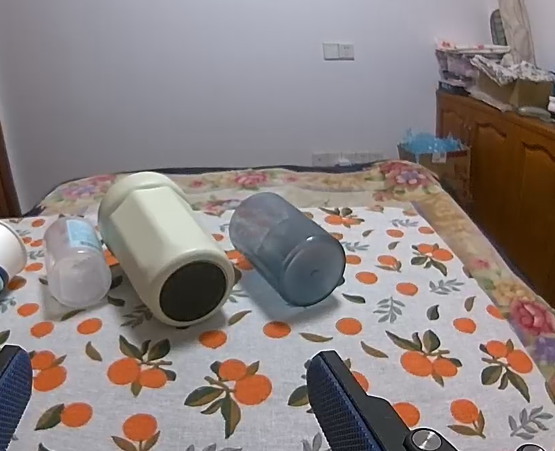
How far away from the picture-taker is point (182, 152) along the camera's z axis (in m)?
2.25

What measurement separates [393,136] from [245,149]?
0.87m

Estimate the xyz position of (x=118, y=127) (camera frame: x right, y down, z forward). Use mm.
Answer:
(-865, -558, 2153)

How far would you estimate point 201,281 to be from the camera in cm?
29.3

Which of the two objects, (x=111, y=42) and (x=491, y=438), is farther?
(x=111, y=42)

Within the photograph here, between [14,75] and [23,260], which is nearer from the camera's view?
[23,260]

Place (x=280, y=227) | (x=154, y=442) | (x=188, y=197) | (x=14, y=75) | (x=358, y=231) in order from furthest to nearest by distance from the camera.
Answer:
(x=14, y=75) > (x=188, y=197) > (x=358, y=231) > (x=280, y=227) > (x=154, y=442)

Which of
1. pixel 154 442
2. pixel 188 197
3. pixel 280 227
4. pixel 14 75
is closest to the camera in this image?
pixel 154 442

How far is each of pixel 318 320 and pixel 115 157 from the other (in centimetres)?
217.1

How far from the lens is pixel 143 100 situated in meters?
2.11

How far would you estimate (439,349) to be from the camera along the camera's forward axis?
0.939ft

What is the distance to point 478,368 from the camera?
0.27m

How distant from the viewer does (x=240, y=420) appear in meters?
0.23

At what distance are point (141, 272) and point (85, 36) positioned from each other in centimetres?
215.2

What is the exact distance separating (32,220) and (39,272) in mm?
155

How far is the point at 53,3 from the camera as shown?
5.938 ft

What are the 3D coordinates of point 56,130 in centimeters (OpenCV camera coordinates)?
(-124.4, -57.0, 210.5)

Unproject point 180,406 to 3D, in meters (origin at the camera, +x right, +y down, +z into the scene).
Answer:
(-0.055, 0.112, 0.234)

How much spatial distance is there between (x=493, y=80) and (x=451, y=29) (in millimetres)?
723

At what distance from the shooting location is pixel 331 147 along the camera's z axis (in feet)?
7.67

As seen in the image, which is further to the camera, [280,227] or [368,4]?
[368,4]

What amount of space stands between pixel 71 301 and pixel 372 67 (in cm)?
220.7

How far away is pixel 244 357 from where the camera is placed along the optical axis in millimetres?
280
